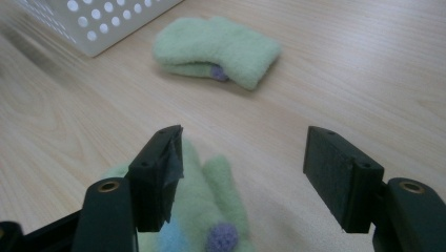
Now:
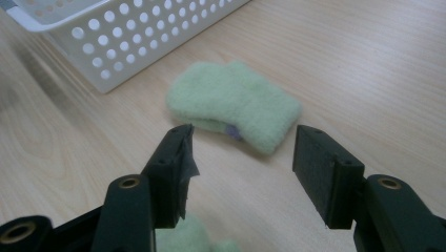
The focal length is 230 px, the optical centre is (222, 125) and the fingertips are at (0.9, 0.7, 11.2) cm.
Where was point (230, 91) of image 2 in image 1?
[213, 35]
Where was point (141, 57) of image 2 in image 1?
[126, 20]
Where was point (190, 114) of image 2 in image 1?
[176, 60]
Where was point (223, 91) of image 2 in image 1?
[206, 36]
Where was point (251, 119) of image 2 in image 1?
[234, 56]
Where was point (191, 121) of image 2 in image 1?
[178, 69]
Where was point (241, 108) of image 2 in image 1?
[223, 48]
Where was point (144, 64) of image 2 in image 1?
[129, 30]
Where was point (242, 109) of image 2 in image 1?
[224, 49]
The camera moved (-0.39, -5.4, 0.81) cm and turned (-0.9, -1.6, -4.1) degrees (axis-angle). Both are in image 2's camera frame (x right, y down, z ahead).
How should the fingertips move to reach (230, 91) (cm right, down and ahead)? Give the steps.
In image 1: (213, 35)
Lens distortion: small
With the camera's turn undone = (213, 35) rotated by (0.9, 1.6, 4.1) degrees = (226, 31)
Shift in y = 31 - 91 = -60 px
Pixels from centre = 31 - 125 = -94 px
Depth = (focal length × move down - pixels from centre × move ahead) / shift = (230 × (-5.4) - (-94) × 0.81) / (-60) = (-1242 - (-76.14)) / (-60) = -1165.86 / (-60) = 19.4 cm
Right of the camera = (x - centre x) × depth / focal length = (230 - 222) × 19.4 / 230 = 0.7 cm
Down from the camera = (y - centre y) × depth / focal length = (91 - 125) × 19.4 / 230 = -2.9 cm
Offset = (right, down, depth) - fingertips = (0.7, -2.9, 19.4) - (0.9, 0.7, 11.2) = (-0.2, -3.6, 8.2) cm
Between the fingers? no
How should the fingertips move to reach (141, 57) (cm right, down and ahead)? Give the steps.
In image 1: (126, 20)
Lens distortion: small
With the camera's turn undone = (126, 20) rotated by (0.9, 1.6, 4.1) degrees = (141, 10)
Shift in y = 10 - 57 = -47 px
Pixels from centre = 10 - 125 = -115 px
Depth = (focal length × move down - pixels from centre × move ahead) / shift = (230 × (-5.4) - (-115) × 0.81) / (-47) = (-1242 - (-93.15)) / (-47) = -1148.85 / (-47) = 24.4 cm
Right of the camera ≈ -8.7 cm
Down from the camera ≈ -7.4 cm
Offset = (right, down, depth) - fingertips = (-8.7, -7.4, 24.4) - (0.9, 0.7, 11.2) = (-9.6, -8.1, 13.2) cm
Between the fingers? no
